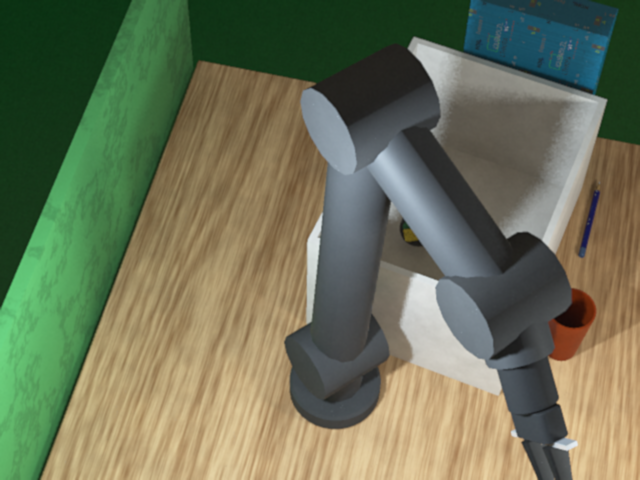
How far is the cup at pixel (572, 320) away from the pencil at pixel (589, 222)?
[a] 0.20 m [b] 0.42 m
Answer: a
If I'm looking through this camera, how far away is pixel (551, 146)?
[a] 2.18 m [b] 1.06 m
Answer: a
Camera distance of the pencil at pixel (589, 222)?
[a] 4.57 m [b] 9.49 m [c] 2.20 m
Answer: c
How far is pixel (479, 103) from pixel (538, 407)?
[a] 0.40 m [b] 0.76 m [c] 0.21 m
Answer: b
